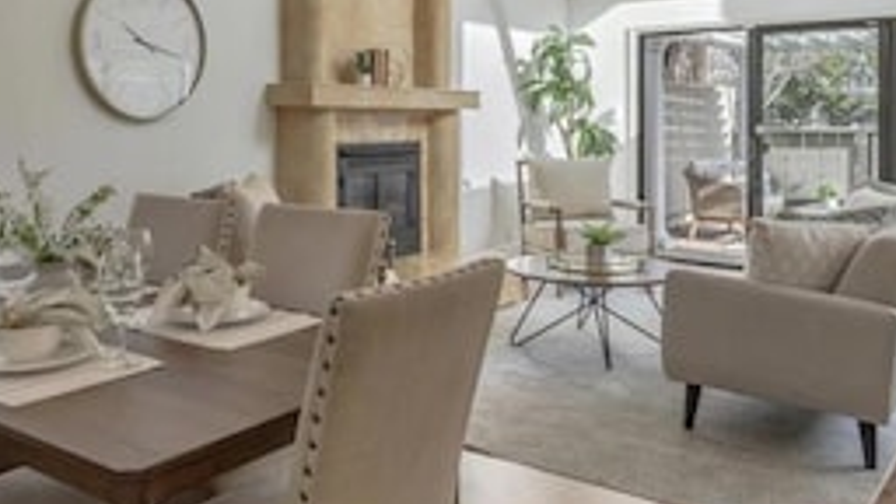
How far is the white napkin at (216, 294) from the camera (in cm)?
218.8
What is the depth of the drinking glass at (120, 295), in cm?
212.1
